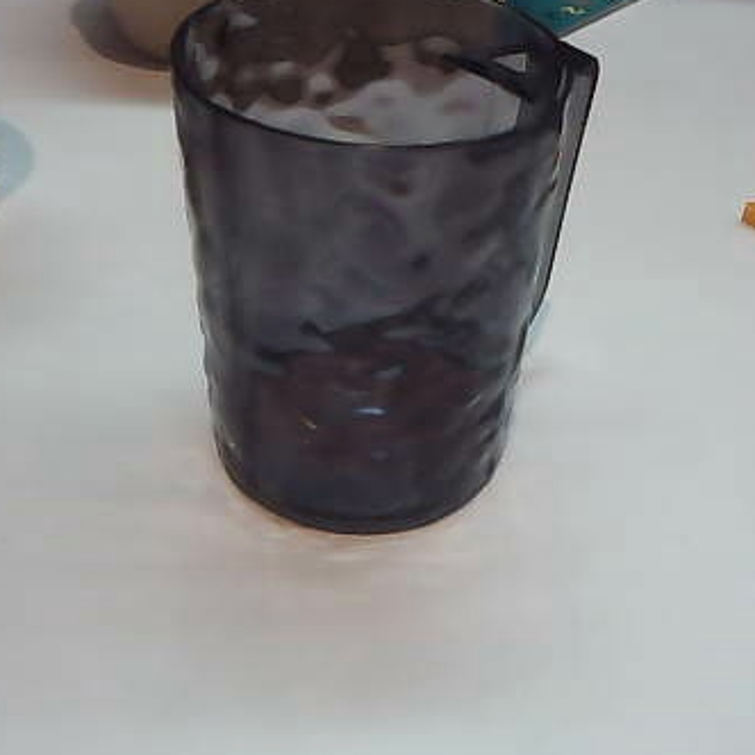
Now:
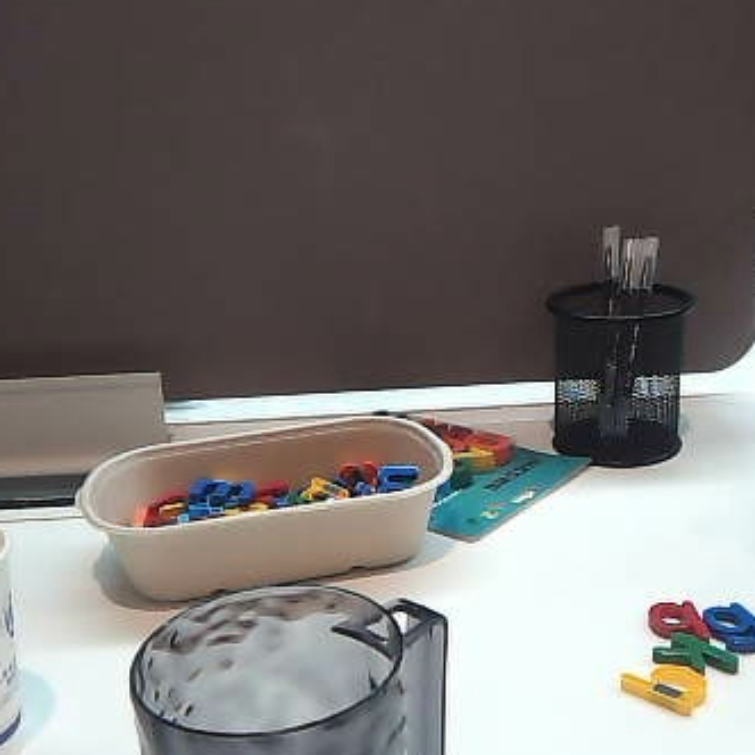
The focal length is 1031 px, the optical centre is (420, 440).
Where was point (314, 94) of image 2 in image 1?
out of view
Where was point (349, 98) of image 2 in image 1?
out of view
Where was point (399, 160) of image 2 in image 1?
out of view
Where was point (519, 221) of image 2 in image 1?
out of view
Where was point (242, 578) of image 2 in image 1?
hidden
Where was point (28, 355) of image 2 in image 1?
out of view
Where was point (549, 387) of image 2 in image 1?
out of view
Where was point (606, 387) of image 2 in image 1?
out of view
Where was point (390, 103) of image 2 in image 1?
out of view
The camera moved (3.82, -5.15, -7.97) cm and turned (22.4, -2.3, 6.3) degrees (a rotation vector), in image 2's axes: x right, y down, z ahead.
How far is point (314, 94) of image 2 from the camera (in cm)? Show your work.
Same point in image 1: out of view, so can't triangulate
Depth ≈ 66.2 cm
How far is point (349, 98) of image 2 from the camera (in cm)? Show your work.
Same point in image 1: out of view, so can't triangulate
Depth ≈ 66.4 cm
